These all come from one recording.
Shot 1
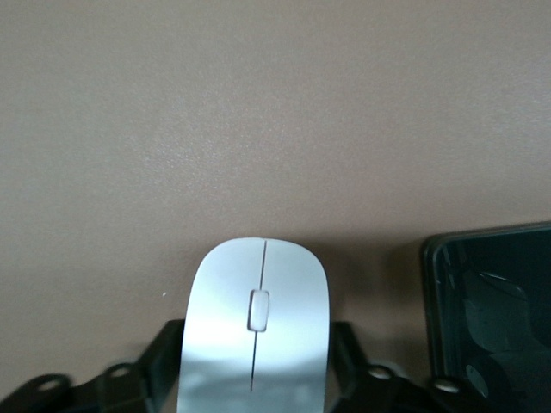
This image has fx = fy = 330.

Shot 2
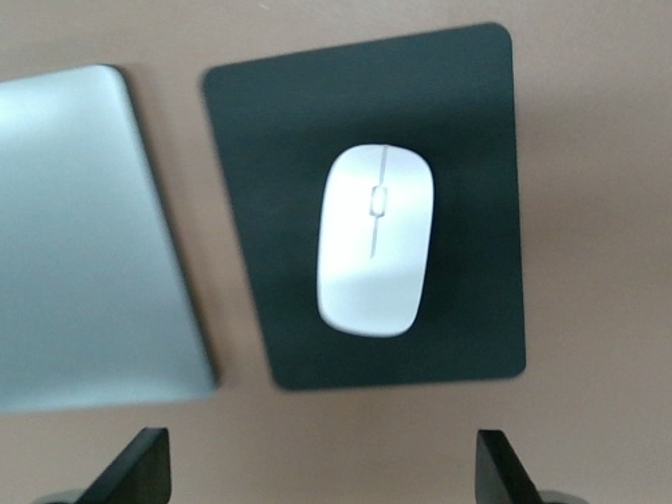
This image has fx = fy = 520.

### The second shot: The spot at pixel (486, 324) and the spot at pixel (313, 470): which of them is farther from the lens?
The spot at pixel (313, 470).

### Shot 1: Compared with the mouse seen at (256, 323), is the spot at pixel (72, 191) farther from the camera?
Yes.

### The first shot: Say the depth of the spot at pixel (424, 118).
14.4 cm.

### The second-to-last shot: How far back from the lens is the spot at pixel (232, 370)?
12.3 cm.

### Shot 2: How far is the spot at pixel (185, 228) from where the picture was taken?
30.9 cm.

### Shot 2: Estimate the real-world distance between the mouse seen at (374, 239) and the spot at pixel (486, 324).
8.9 cm.

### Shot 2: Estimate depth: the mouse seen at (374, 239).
27.9 cm.

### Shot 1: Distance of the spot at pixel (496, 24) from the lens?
14.2 cm.

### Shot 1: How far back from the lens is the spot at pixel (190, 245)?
14.9 cm.

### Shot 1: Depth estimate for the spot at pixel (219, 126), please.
14.6 cm.

